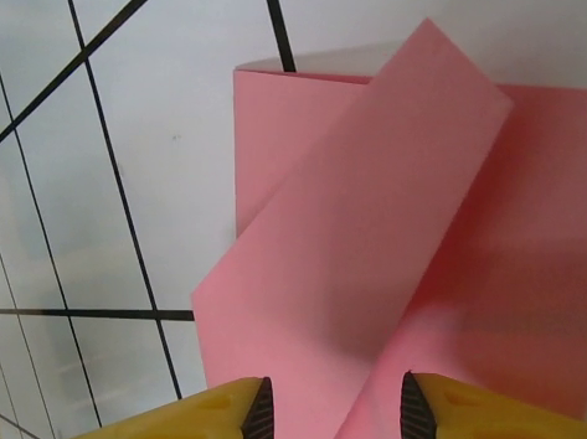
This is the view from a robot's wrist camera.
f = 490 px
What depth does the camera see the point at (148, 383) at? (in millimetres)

Roughly 209 mm from the viewpoint.

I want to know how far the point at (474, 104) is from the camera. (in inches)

About 3.3 in.

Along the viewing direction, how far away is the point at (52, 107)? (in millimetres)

Estimated at 216 mm.

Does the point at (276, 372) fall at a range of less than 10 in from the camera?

Yep

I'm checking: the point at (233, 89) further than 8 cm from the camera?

Yep

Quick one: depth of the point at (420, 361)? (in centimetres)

Estimated at 10.4 cm.

